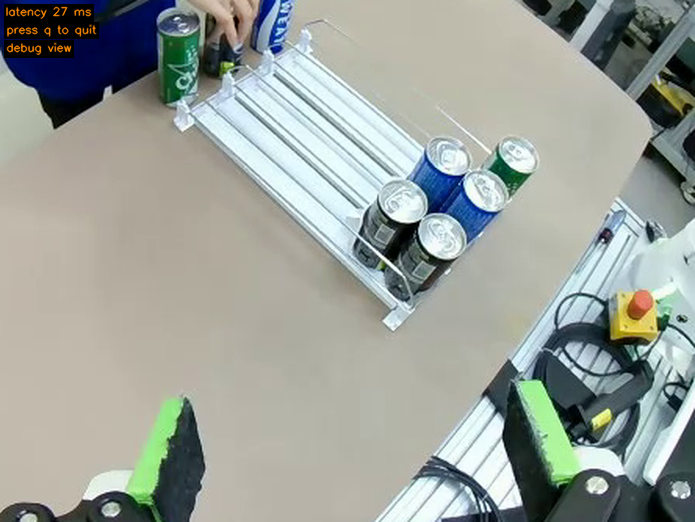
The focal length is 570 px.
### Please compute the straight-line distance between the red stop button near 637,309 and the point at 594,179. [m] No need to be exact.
0.22

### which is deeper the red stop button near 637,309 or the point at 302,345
red stop button near 637,309

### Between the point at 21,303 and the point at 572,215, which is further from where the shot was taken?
point at 572,215

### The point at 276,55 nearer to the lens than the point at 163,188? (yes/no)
No

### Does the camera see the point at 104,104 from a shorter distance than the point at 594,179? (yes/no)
Yes

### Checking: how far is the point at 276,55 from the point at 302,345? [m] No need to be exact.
0.42

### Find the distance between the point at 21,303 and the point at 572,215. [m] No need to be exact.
0.74

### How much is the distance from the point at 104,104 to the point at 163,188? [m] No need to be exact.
0.16

